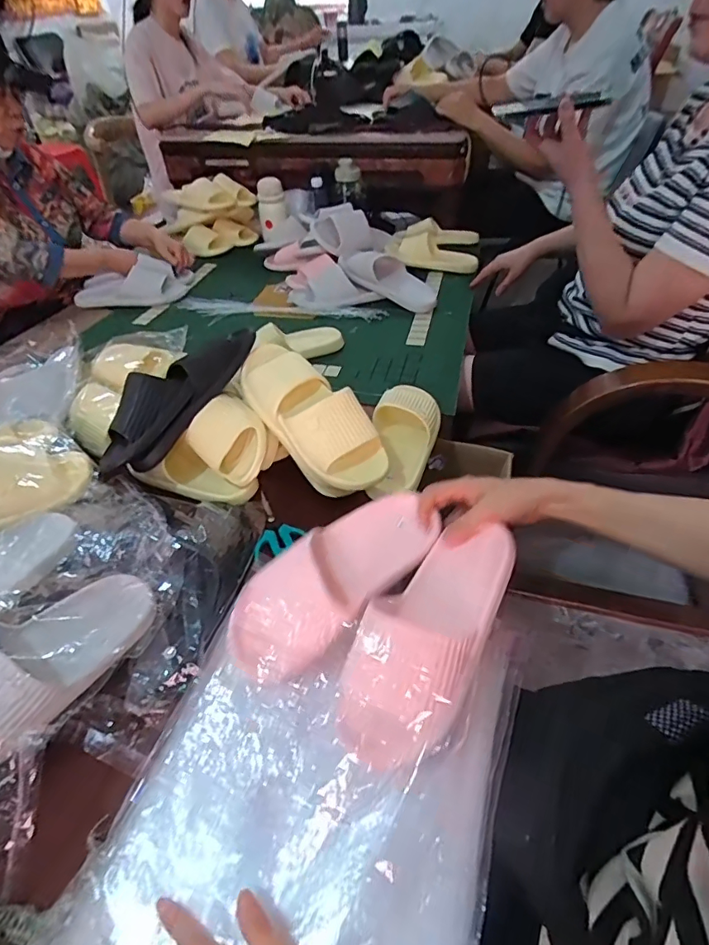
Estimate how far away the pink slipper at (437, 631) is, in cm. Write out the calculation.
Edges: (483, 529), (391, 769)
Actual size parallel to the image plane ~ 24.4 cm
Size in pixels = sqrt((483 - 391)**2 + (769 - 529)**2) = 257 px
Focal length ~ 490 px
Distance from the camera = focal length * actual size / size in pixels = 490 * 24.4 / 257 = 46.5 cm
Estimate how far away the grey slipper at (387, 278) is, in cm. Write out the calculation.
Edges: (340, 258), (434, 307)
Actual size parallel to the image plane ~ 25.9 cm
Size in pixels = sqrt((434 - 340)**2 + (307 - 258)**2) = 106 px
Distance from the camera = focal length * actual size / size in pixels = 490 * 25.9 / 106 = 119.7 cm
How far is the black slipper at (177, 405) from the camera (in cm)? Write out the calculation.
Edges: (229, 336), (105, 478)
Actual size parallel to the image plane ~ 27.9 cm
Size in pixels = sqrt((229 - 105)**2 + (478 - 336)**2) = 189 px
Distance from the camera = focal length * actual size / size in pixels = 490 * 27.9 / 189 = 72.3 cm
